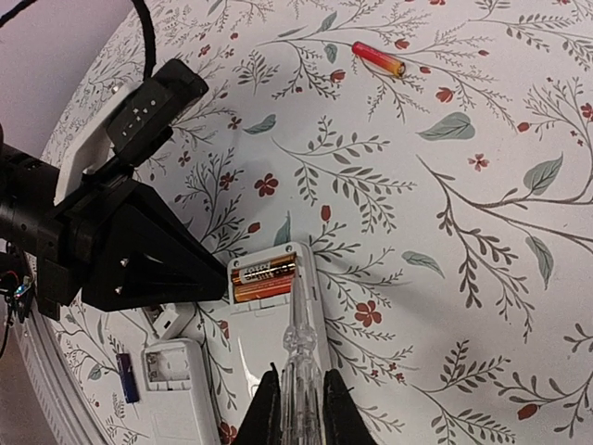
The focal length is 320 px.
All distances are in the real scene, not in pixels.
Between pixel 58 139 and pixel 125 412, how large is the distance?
485 millimetres

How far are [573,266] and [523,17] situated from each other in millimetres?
177

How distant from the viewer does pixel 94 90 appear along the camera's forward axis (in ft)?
1.401

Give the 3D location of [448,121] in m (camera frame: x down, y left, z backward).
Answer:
(-0.058, -0.088, -0.165)

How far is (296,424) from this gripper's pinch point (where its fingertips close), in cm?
3.0

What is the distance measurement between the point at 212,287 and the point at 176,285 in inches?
0.95

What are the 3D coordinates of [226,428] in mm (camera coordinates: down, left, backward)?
(135, 46, -172)

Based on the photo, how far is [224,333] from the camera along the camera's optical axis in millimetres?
191

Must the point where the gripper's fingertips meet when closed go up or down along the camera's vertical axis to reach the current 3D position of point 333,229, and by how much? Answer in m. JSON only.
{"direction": "up", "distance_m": 0.048}

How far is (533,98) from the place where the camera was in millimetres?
144

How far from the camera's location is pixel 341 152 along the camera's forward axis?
0.625 feet

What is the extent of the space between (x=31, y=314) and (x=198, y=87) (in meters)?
0.453

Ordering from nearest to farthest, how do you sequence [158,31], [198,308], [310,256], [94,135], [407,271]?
[94,135] → [407,271] → [310,256] → [198,308] → [158,31]

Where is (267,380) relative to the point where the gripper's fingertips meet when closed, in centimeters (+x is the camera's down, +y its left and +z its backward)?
(-0.8, 1.0, 1.4)

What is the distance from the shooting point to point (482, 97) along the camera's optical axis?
159 millimetres

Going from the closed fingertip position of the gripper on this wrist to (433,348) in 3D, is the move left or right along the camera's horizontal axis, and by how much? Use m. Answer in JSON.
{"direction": "right", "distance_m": 0.065}

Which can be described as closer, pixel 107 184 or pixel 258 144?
pixel 107 184

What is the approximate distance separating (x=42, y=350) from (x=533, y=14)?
631 millimetres

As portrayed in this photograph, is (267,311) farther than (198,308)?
No

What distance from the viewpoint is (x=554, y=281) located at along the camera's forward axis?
0.391ft

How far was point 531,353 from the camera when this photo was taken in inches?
4.54

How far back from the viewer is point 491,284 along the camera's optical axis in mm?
134

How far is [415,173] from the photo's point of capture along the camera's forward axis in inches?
6.56

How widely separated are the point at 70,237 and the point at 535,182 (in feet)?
0.768

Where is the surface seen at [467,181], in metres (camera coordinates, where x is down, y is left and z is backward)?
(-0.021, -0.091, -0.153)

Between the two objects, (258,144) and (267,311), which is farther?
(258,144)

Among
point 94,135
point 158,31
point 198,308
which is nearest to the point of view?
point 94,135
